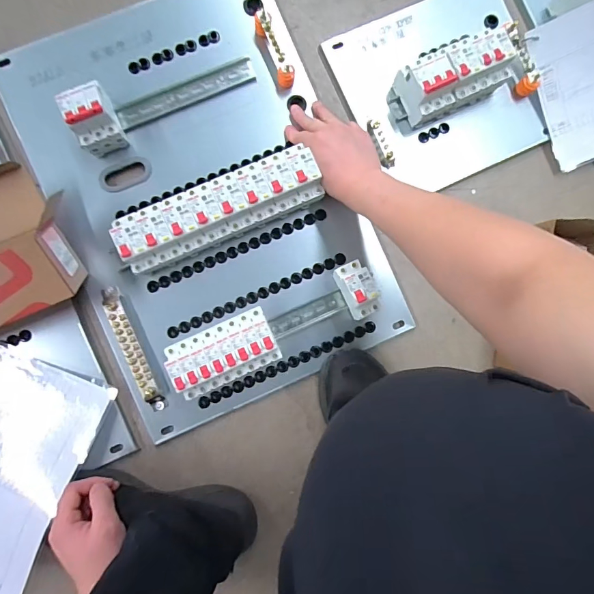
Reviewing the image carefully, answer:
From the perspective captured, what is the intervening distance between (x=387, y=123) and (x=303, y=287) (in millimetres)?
286

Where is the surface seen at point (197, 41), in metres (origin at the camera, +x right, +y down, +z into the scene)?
(-0.149, -0.384, 0.588)

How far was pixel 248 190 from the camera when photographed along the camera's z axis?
0.52m

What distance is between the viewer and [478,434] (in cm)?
13.5

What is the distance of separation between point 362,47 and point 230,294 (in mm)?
430

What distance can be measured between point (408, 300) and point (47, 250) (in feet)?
1.62

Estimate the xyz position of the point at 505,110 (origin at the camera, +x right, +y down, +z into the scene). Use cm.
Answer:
(32.7, -29.2, 61.4)

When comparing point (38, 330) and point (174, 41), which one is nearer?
point (174, 41)

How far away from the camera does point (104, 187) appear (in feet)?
1.89

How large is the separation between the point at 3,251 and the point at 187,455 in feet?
1.20

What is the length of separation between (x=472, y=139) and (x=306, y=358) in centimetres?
42.4

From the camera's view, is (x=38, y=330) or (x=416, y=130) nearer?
(x=416, y=130)

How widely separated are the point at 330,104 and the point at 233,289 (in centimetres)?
32.3

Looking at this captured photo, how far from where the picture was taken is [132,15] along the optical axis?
58.8cm

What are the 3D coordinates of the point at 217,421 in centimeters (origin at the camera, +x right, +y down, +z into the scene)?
(-11.8, 18.5, 58.1)

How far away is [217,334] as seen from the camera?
1.754 ft

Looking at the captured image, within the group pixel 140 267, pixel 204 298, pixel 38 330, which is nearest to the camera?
pixel 140 267

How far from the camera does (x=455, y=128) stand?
0.61m

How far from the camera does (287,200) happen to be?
1.783 feet

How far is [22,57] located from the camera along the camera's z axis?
574 millimetres

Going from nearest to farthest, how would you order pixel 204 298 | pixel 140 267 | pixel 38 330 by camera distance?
pixel 140 267 → pixel 204 298 → pixel 38 330

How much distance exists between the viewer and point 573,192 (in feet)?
2.04
